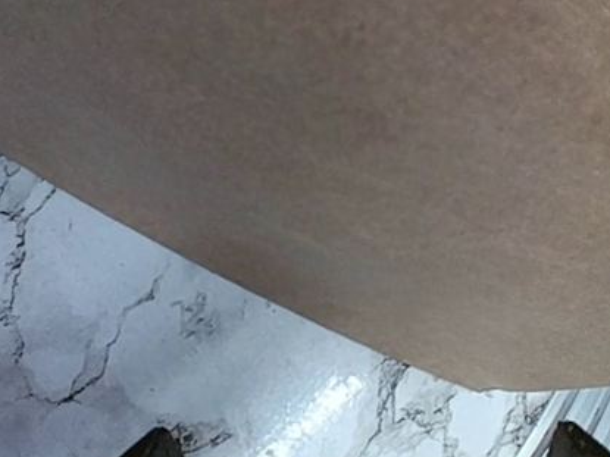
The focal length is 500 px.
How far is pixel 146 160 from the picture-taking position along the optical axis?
0.114 metres

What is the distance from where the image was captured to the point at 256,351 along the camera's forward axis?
0.171 metres

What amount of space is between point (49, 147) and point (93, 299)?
0.051m

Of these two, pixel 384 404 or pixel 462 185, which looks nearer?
pixel 462 185

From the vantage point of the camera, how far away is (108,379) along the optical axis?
5.85 inches

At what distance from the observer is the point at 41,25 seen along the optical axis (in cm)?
8.0

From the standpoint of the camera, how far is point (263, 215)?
11.6 cm

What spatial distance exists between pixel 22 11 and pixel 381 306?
11.9 cm

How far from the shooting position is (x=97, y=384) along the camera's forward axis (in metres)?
0.147

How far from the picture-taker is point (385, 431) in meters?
0.183

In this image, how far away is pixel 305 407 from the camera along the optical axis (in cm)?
17.2

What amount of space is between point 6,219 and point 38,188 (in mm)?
15

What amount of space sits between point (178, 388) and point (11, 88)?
0.344 ft

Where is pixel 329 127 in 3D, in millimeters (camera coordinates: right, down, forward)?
(4, -16, 80)

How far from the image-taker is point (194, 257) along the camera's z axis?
6.42 inches

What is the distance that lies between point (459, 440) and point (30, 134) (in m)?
0.198

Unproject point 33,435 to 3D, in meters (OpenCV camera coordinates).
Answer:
(-0.088, 0.066, 0.134)

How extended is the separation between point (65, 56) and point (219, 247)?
2.93 inches

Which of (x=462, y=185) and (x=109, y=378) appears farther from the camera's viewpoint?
(x=109, y=378)

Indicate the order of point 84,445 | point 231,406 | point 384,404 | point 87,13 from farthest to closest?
point 384,404
point 231,406
point 84,445
point 87,13

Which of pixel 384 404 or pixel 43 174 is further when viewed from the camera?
pixel 384 404

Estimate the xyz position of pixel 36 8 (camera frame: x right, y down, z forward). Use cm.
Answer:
(-5.0, -3.9, 7.5)

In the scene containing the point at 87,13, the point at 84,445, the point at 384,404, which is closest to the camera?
the point at 87,13
